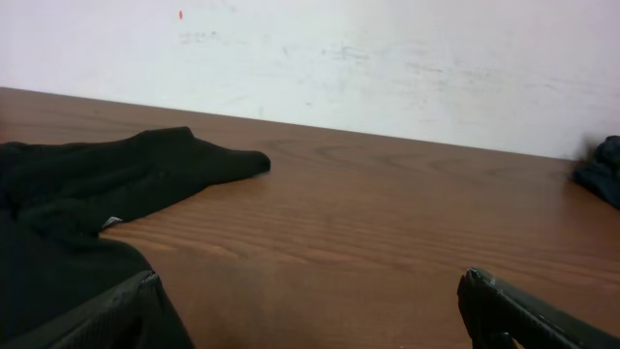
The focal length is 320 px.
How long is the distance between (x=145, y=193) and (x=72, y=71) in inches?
14.40

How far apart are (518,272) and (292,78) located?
1.460 feet

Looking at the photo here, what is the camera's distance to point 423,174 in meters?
0.518

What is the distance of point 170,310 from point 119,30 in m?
0.484

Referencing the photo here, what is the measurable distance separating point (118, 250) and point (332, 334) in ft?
0.677

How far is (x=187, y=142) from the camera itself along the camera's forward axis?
46.5 cm

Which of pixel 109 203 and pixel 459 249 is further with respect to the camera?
pixel 459 249

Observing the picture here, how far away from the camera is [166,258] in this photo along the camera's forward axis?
0.299 m

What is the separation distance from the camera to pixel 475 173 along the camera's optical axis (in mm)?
546

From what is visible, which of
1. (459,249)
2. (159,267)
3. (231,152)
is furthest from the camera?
(231,152)

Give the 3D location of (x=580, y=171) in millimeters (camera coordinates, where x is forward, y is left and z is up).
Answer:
(559, -482, 7)

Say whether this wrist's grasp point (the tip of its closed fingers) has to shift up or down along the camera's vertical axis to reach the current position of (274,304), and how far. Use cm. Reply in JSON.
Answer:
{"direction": "down", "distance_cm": 8.0}

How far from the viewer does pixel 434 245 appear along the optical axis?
0.372 metres

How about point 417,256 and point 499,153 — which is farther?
point 499,153

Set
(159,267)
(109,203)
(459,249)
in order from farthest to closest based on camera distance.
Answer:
(459,249) → (109,203) → (159,267)

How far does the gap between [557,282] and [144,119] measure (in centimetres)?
62.9

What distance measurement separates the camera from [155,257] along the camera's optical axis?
0.298m

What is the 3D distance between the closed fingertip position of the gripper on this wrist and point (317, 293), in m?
0.210

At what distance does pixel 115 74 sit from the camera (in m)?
0.554

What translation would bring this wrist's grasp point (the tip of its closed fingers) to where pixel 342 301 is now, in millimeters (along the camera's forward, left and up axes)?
(193, -28, -82)

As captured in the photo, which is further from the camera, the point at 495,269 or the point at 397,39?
the point at 397,39

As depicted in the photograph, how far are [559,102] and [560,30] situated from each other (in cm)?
13.5

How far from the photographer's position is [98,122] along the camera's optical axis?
1.655 ft

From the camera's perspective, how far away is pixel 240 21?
514 millimetres

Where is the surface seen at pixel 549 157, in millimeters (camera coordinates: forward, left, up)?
(659, -501, 37)

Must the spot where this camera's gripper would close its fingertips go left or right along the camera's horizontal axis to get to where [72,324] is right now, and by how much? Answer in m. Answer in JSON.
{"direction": "left", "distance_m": 0.047}

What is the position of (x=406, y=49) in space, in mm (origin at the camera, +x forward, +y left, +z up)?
(542, -162, 216)
